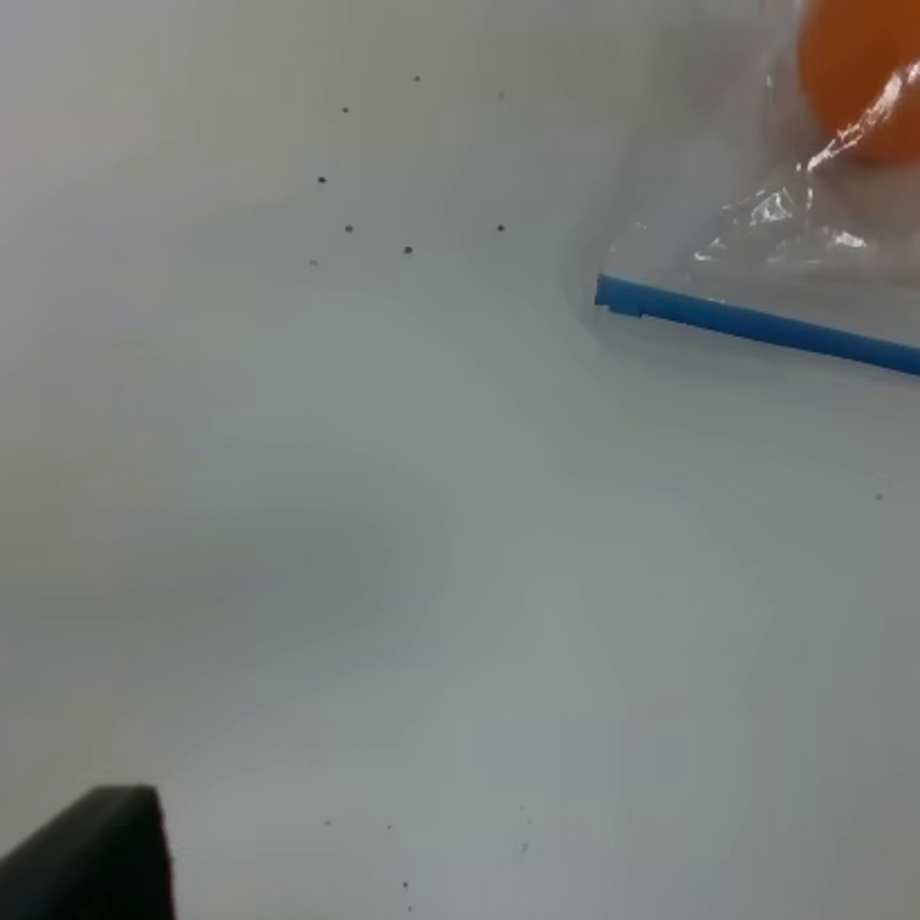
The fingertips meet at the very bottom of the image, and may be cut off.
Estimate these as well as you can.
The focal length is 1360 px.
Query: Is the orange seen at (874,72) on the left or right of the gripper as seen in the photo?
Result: right
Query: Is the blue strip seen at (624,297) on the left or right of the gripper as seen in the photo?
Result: right
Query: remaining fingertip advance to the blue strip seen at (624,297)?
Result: approx. 18.6 centimetres
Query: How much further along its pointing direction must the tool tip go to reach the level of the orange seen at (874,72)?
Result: approx. 17.5 centimetres
